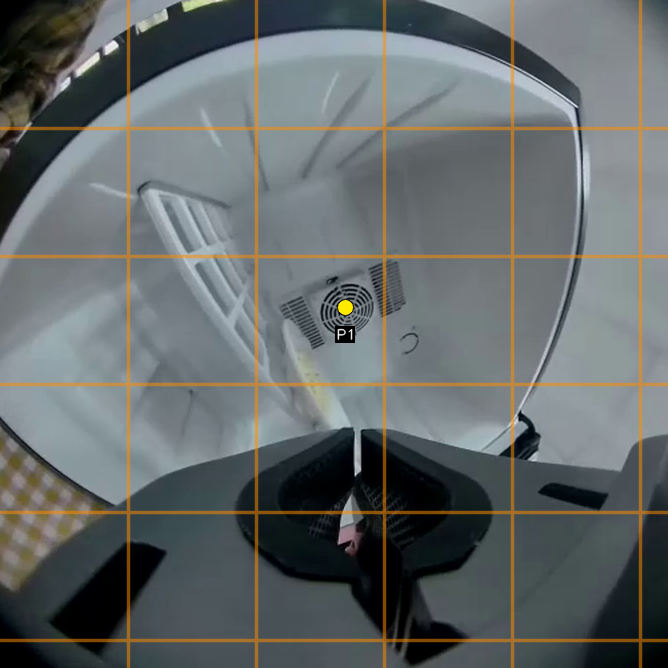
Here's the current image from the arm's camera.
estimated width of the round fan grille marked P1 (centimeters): 8.2
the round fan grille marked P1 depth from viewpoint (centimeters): 28.7
